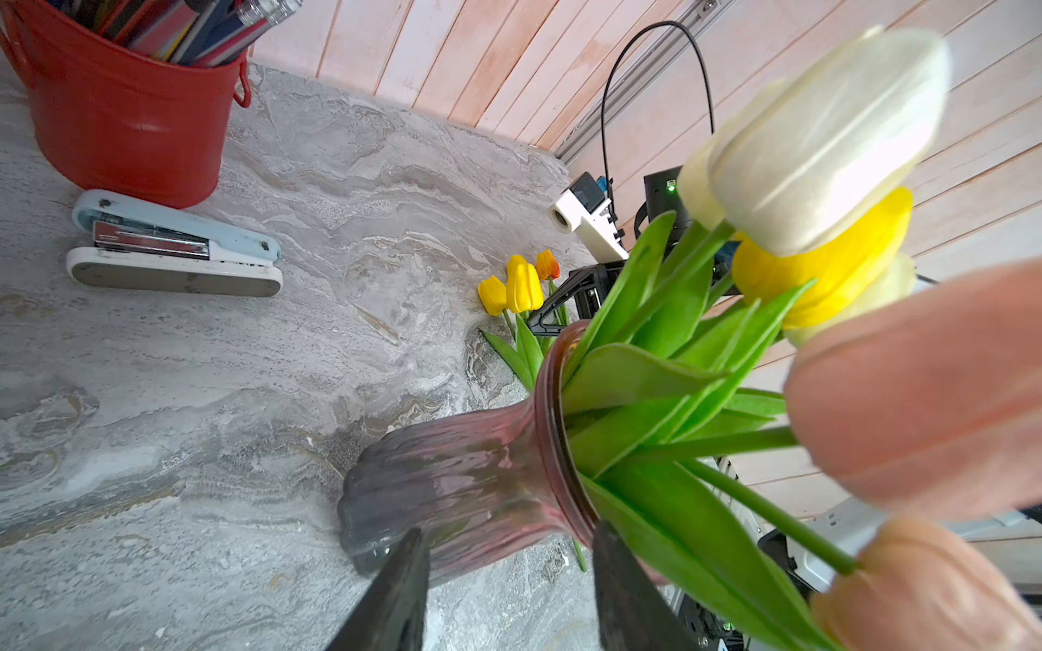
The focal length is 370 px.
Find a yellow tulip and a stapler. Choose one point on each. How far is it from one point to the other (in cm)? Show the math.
Yellow tulip: pixel (522, 279), depth ~ 42.3 cm
Stapler: pixel (164, 249), depth ~ 22.8 cm
Gap in the image plane ~ 23.0 cm
Depth gap = 42.3 - 22.8 = 19.5 cm
Distance = sqrt(gap in the image plane**2 + depth gap**2) = sqrt(23.0**2 + 19.5**2) = 30.2 cm
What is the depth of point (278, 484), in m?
0.242
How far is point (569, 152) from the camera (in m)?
0.799
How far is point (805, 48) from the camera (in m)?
0.575
